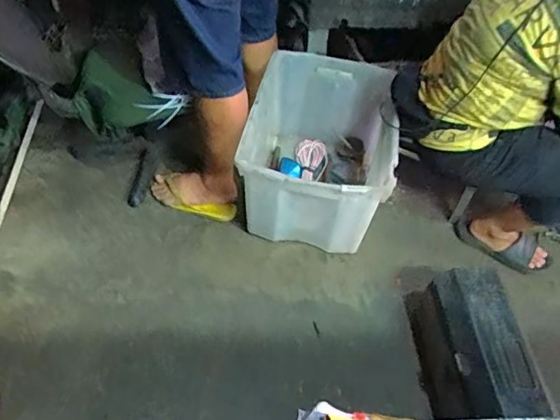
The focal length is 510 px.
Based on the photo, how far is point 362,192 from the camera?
4.102 feet

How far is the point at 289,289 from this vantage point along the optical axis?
149.4 centimetres

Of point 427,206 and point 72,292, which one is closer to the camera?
point 72,292

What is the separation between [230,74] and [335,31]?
18.27 inches

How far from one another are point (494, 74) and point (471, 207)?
48.8 cm

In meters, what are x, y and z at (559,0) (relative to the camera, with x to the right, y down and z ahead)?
(0.566, -0.424, 1.034)

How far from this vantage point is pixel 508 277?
155.0cm

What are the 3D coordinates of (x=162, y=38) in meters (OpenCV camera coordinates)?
(-0.338, -0.493, 1.465)

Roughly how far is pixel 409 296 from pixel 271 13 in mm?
851

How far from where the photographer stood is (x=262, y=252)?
154.9cm

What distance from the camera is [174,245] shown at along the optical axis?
1.569 metres

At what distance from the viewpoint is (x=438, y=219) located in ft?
5.452

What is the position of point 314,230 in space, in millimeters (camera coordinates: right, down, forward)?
(99, 58, 1453)

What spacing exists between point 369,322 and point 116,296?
2.334ft

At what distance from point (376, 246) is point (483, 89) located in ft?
1.863

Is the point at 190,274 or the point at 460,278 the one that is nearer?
the point at 460,278

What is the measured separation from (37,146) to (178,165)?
508mm

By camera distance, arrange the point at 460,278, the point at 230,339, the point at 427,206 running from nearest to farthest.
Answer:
the point at 460,278
the point at 230,339
the point at 427,206

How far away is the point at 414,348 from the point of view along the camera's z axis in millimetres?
1300

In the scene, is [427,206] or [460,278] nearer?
[460,278]

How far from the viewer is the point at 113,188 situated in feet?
5.423

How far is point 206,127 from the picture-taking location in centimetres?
154.7

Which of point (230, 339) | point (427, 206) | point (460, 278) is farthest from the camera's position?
point (427, 206)
